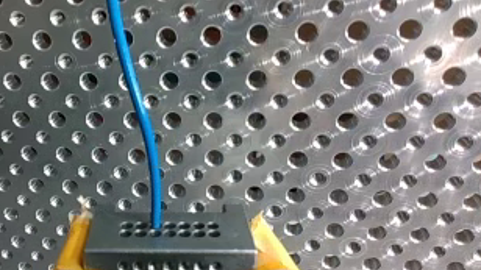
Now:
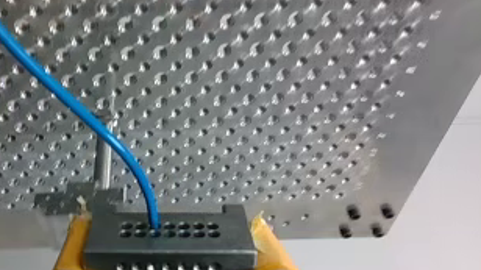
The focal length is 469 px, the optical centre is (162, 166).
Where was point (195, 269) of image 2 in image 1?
moved
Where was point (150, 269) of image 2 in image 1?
moved
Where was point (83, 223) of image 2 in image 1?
on the gripper
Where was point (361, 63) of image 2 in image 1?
out of view
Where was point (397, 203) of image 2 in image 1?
out of view
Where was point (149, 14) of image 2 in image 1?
out of view
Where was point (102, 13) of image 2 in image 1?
out of view
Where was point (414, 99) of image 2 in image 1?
out of view
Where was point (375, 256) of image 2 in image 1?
out of view
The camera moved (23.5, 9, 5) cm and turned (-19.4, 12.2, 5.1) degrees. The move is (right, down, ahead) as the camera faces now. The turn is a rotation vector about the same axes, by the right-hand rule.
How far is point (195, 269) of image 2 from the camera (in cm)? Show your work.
Same point in image 1: it moved, so can't triangulate
Depth ≈ 12.1 cm
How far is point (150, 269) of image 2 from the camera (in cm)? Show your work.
Same point in image 1: it moved, so can't triangulate
Depth ≈ 12.1 cm
